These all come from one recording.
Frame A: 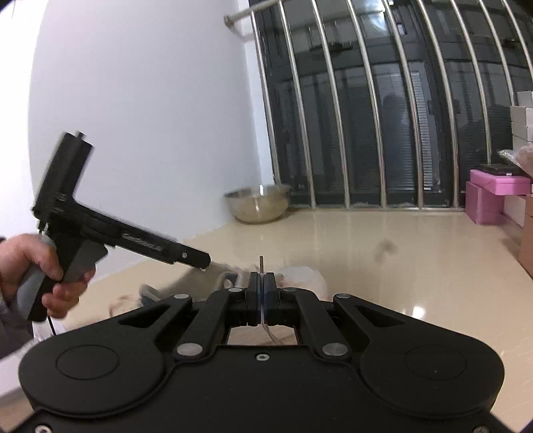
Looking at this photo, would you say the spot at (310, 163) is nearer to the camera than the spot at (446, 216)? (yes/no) No.
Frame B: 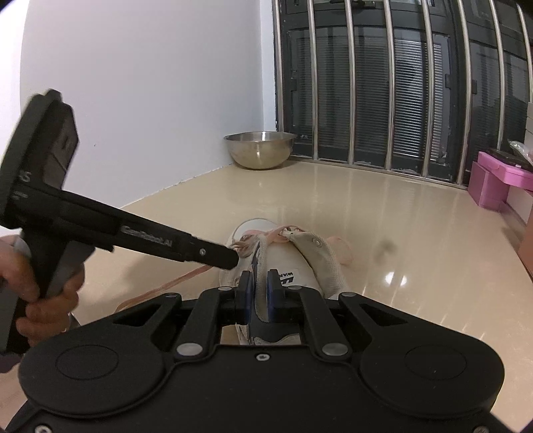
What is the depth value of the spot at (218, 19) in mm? Approximately 599 millimetres.
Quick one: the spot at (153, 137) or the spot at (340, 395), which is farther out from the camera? The spot at (153, 137).
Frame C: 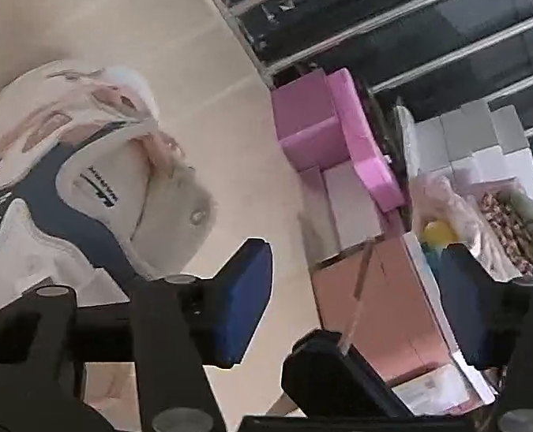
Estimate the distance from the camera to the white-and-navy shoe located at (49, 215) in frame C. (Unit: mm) Approximately 192 millimetres.
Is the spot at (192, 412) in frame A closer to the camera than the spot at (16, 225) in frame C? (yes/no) Yes.
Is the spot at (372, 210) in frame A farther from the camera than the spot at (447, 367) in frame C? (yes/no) Yes.
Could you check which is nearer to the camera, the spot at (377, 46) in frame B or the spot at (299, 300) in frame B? The spot at (299, 300) in frame B.
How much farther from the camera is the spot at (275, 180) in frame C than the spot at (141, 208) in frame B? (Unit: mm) 303 millimetres.
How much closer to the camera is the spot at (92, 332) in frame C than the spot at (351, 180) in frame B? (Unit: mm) 569 millimetres.
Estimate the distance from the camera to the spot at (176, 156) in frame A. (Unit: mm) Approximately 700 millimetres.
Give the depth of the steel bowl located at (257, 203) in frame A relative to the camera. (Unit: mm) Approximately 784 millimetres.
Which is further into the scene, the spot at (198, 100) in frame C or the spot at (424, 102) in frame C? The spot at (424, 102) in frame C.
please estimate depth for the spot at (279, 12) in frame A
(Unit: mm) Approximately 790 millimetres.
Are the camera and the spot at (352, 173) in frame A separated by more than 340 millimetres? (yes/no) Yes.
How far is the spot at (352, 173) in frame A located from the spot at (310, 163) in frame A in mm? Approximately 156 millimetres.
